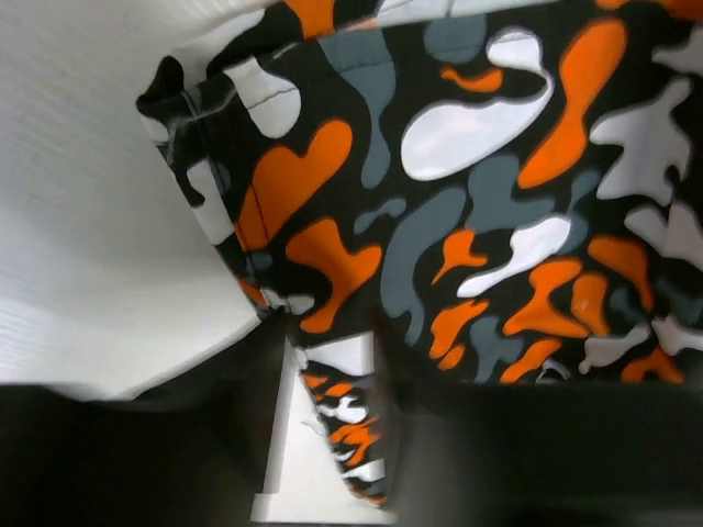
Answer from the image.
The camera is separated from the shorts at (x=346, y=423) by 222mm.
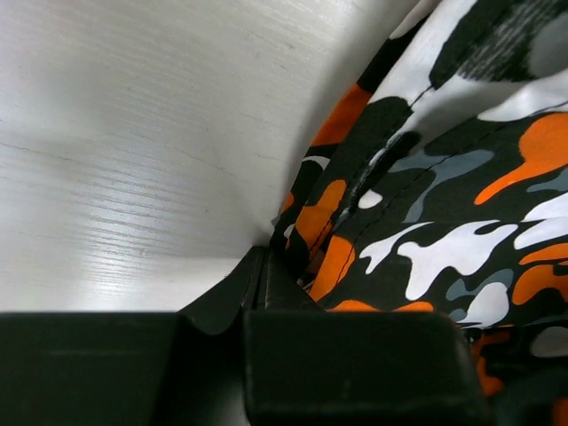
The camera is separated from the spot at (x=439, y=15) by 70mm.
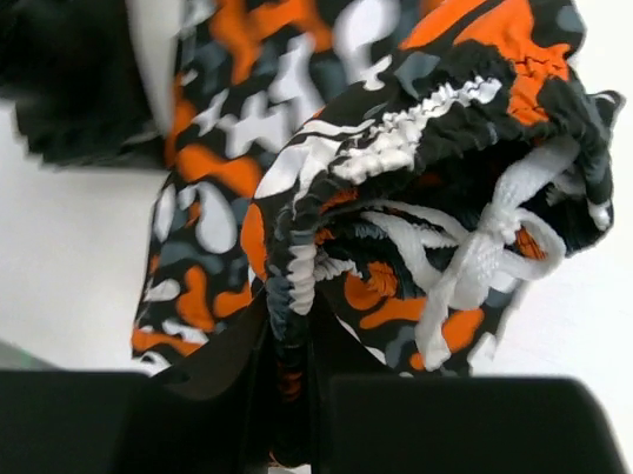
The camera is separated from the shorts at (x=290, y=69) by 302mm.
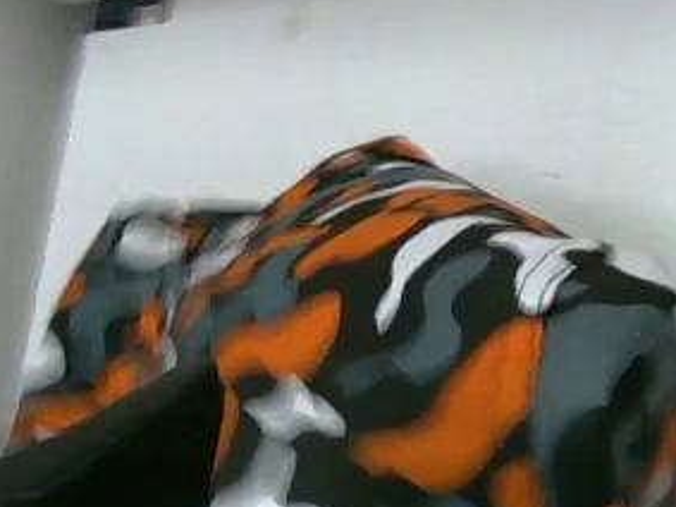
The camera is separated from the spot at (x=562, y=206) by 489mm.
